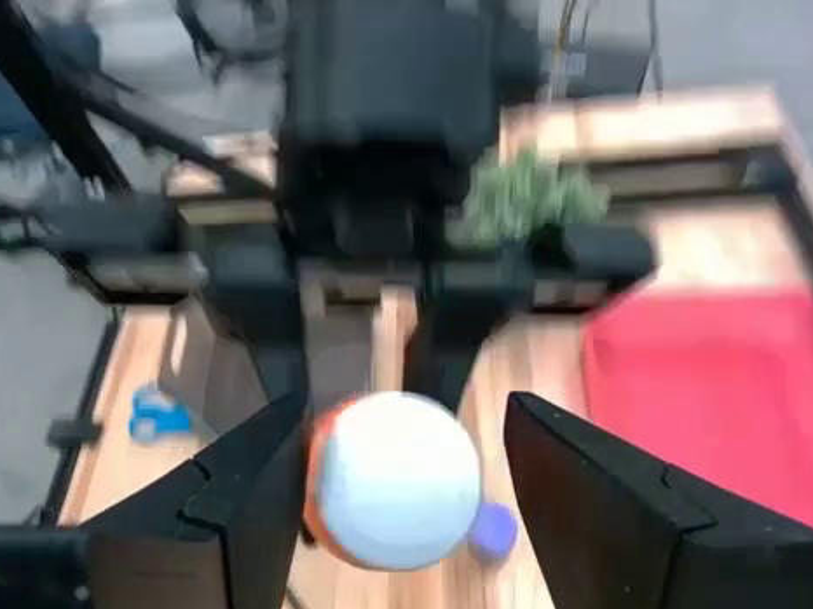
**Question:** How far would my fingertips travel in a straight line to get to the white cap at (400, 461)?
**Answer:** 2.4 centimetres, roughly.

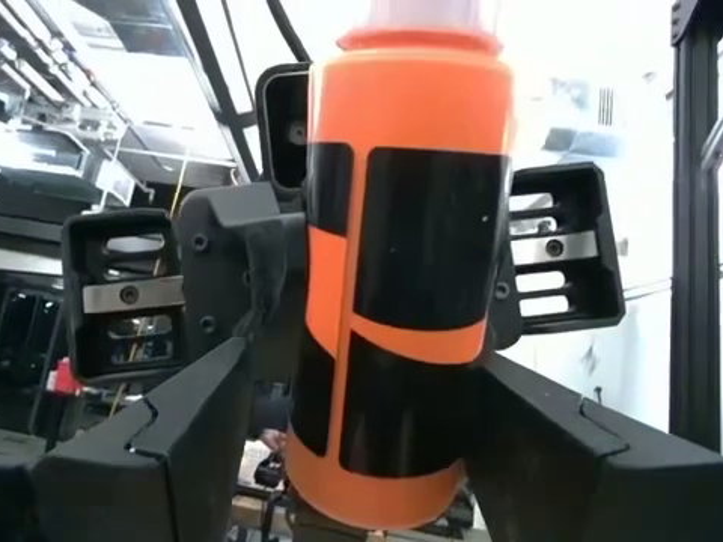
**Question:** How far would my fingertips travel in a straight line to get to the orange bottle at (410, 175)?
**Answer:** 5.0 centimetres, roughly.

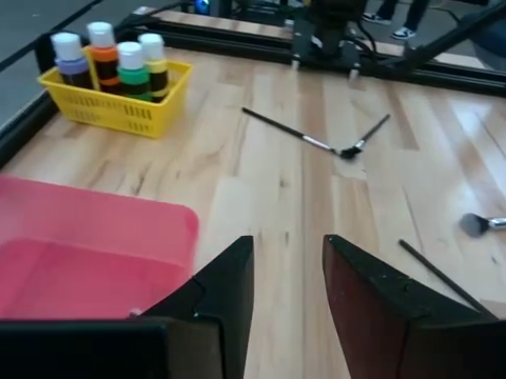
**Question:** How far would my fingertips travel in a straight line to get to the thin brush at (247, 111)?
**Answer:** 40.9 centimetres, roughly.

